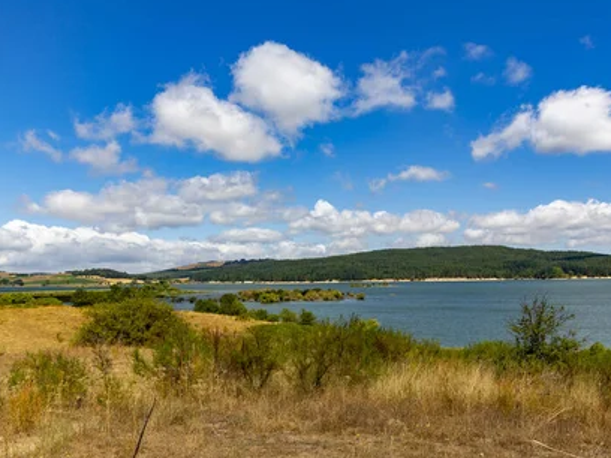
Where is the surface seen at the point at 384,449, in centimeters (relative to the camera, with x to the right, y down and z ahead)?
(99, 280, 618)

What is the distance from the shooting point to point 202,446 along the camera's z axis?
6553 millimetres

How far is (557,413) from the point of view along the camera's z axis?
724 centimetres

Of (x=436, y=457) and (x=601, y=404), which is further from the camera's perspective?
(x=601, y=404)

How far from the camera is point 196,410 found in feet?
27.7

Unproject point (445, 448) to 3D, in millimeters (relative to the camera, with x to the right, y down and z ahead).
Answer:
(1783, 2804, 6171)

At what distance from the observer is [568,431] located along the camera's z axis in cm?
664

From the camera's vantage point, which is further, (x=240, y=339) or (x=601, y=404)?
(x=240, y=339)

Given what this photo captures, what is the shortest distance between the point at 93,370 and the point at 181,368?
7.69 feet

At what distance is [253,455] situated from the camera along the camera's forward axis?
20.1ft

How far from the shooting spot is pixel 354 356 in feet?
36.2

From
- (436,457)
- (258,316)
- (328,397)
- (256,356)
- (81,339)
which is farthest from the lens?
(258,316)

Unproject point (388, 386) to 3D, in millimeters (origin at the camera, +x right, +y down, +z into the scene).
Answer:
(1548, 2949, 9146)

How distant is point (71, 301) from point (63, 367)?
56.9 meters

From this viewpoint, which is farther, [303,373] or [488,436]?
[303,373]

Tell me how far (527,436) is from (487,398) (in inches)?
67.9

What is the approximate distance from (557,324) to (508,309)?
5787 cm

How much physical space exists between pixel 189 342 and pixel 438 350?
9.20 meters

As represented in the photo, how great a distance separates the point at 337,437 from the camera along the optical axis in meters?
6.89

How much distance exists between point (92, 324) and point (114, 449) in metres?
21.0

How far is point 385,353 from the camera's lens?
13.1 m

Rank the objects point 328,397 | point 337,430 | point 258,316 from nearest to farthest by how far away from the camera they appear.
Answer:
point 337,430 → point 328,397 → point 258,316

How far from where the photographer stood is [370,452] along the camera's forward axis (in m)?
6.08
